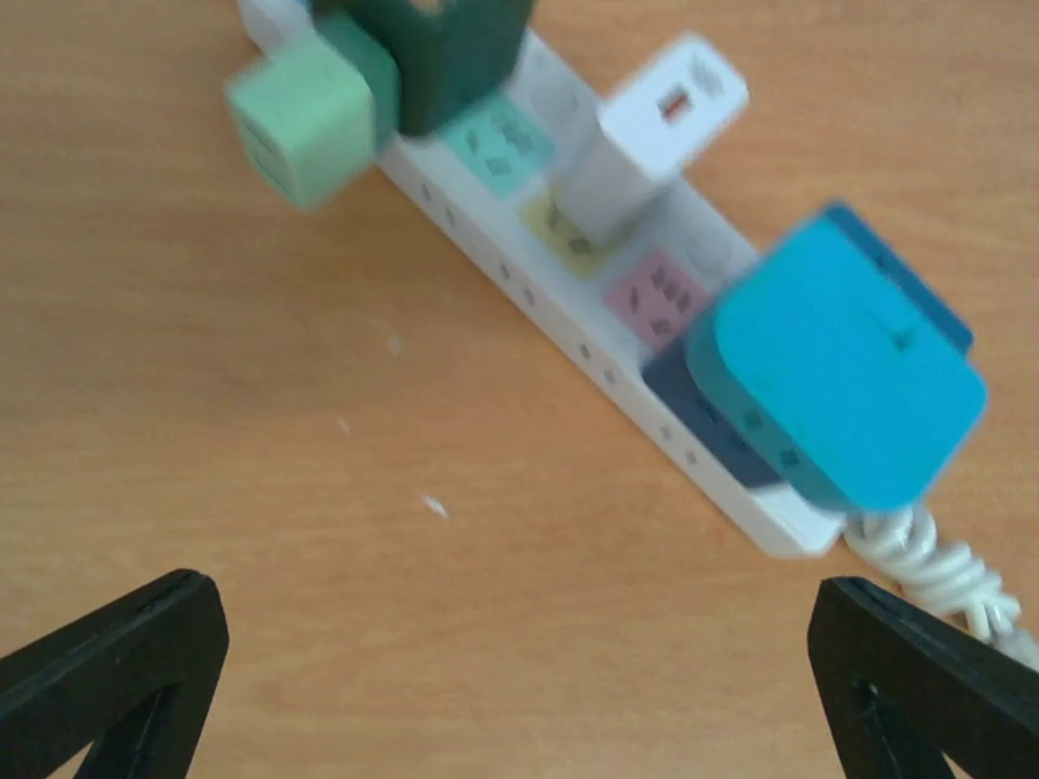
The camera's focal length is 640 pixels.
Across the image, toward the white charger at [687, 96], which way does the lighter green plug need to go? Left or right?
Right.
The white charger wider than 2 cm?
Yes.
Estimate the width of the lighter green plug: is it below 4 cm?
No.
